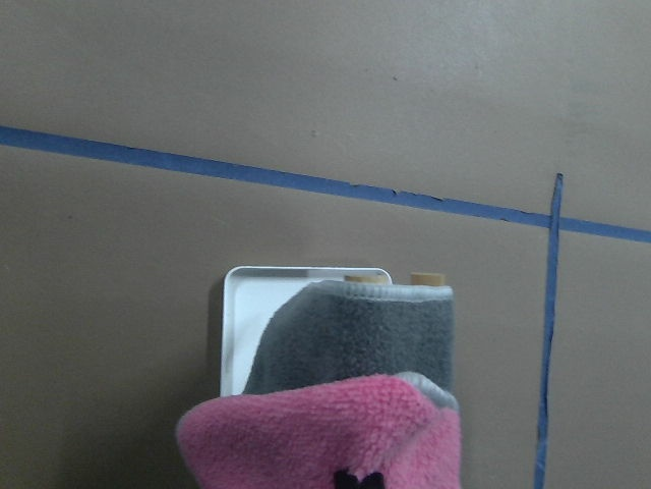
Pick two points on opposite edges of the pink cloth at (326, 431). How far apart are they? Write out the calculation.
Real size ~ 10.3 cm
Endpoints: (177, 431), (460, 431)
Size in pixels = 460 - 177 = 283 px
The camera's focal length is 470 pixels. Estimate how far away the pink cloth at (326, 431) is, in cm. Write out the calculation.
Depth = focal length * real size / size in pixels = 470 * 10.3 / 283 = 17.1 cm
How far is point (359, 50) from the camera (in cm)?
31.8
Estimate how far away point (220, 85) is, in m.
0.289
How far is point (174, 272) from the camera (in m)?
0.276
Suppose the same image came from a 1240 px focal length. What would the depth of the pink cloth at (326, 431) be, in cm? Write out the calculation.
Depth = focal length * real size / size in pixels = 1240 * 10.3 / 283 = 45.1 cm
